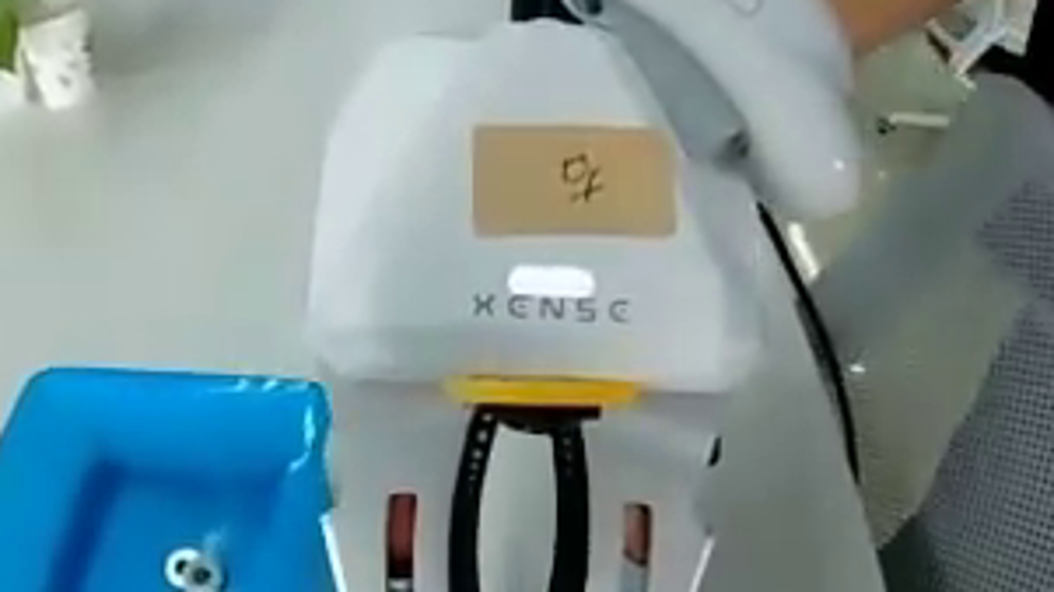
Prompt: Along its longest axis, how long is the tan label at x=544, y=180? Reply in plain English.
Response: At its longest, the tan label at x=544, y=180 measures roughly 0.026m.

Prompt: What depth does the camera see the tan label at x=544, y=180 at? Reply in plain English.
Response: The tan label at x=544, y=180 appears at a camera distance of 0.091m.

